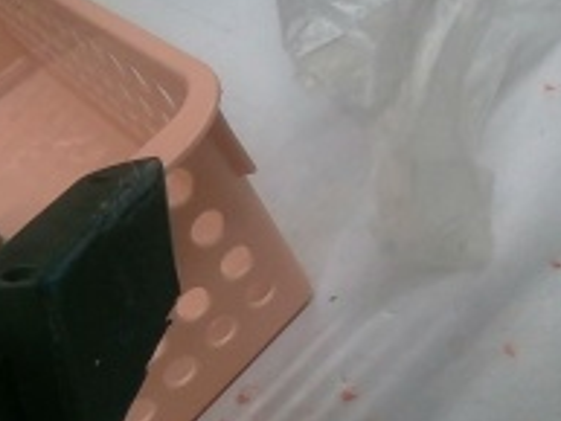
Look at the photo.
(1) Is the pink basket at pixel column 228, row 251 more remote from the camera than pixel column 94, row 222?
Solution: yes
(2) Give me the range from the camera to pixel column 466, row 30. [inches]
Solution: 9.7 in
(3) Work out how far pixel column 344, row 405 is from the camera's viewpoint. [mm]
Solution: 169 mm
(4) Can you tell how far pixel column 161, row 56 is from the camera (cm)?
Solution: 15.1 cm
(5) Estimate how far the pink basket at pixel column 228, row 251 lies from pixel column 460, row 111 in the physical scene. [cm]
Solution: 10.6 cm
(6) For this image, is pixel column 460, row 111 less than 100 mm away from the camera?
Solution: no
